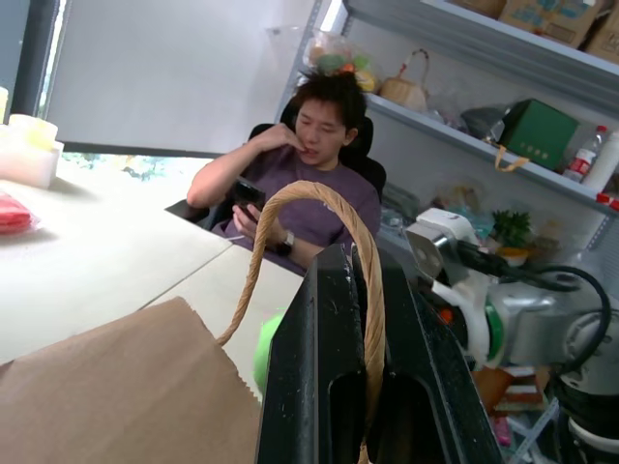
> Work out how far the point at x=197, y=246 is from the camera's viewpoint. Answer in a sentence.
Looking through the camera, the point at x=197, y=246 is about 63.0 centimeters away.
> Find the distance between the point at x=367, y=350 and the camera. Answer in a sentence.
The point at x=367, y=350 lies at roughly 6.0 centimeters from the camera.
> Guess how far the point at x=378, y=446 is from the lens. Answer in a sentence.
As far as I can tell, the point at x=378, y=446 is 6.3 centimeters from the camera.
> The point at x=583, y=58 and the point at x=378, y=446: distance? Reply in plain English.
Straight-line distance, the point at x=583, y=58 to the point at x=378, y=446: 150.9 centimeters.
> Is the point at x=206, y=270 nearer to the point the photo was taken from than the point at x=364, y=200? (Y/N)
Y
